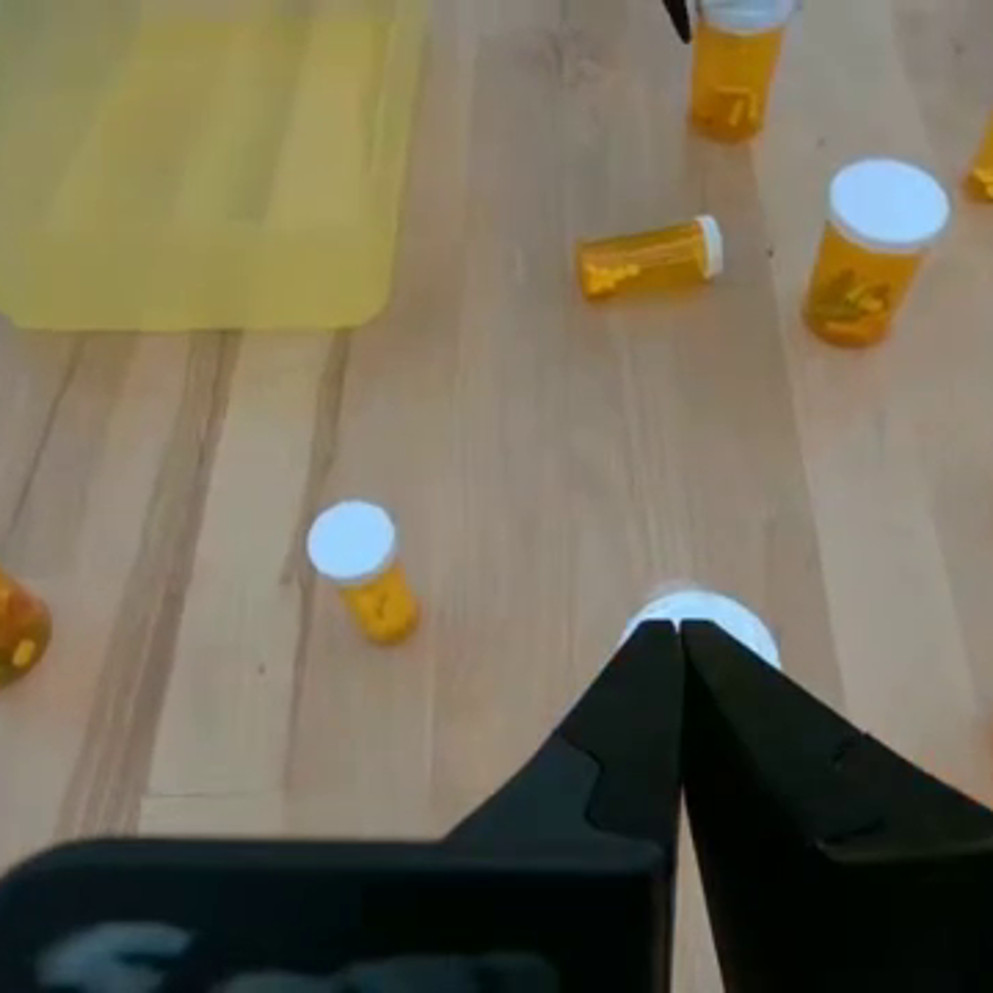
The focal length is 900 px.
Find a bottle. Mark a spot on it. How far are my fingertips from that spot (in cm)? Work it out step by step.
Where the fingertips would meet: at (673, 653), depth ~ 10.9 cm
Bottle: at (886, 194), depth ~ 33.7 cm
Forward = object depth - fingertip depth = 33.7 - 10.9 = 22.8 cm
Right of the fingertips ~ 10.3 cm
Down from the fingertips ~ -13.4 cm
Straight-line distance = sqrt(forward**2 + right**2 + down**2) = sqrt(22.8**2 + 10.3**2 + (-13.4)**2) = 28.4 cm
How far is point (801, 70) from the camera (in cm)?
48.0
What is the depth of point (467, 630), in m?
0.319
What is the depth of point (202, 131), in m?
0.452
